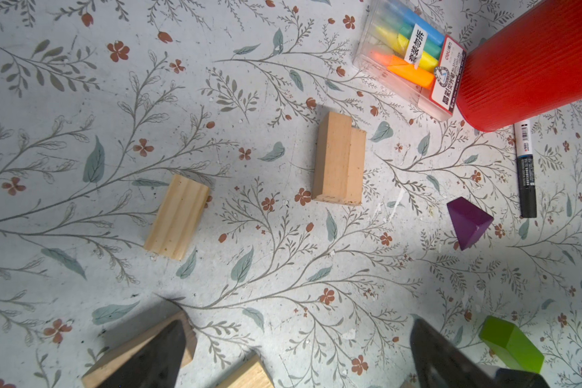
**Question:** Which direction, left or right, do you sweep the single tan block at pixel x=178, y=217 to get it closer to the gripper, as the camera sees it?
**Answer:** right

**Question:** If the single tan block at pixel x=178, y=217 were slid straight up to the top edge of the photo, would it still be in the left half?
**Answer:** yes

